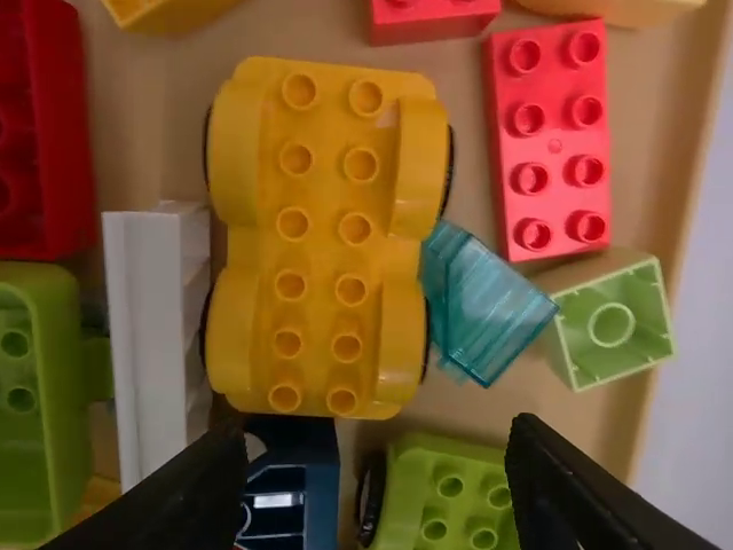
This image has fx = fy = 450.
What's the spatial distance between the green wheeled block near column 452, row 494 and the dark blue block near column 289, row 482, in mm? A rough figure will do. Answer: about 51 millimeters
How far is the white block near column 162, row 332 from the spot at pixel column 407, row 445, in mm? A rough figure will do. Answer: about 81 millimeters
Please tell me whether the white block near column 162, row 332 or the green wheeled block near column 452, row 494 is farther from the camera. Answer: the green wheeled block
Is the spot at pixel column 511, row 224 at less than 100 millimeters from the camera? Reply YES or NO. Answer: NO
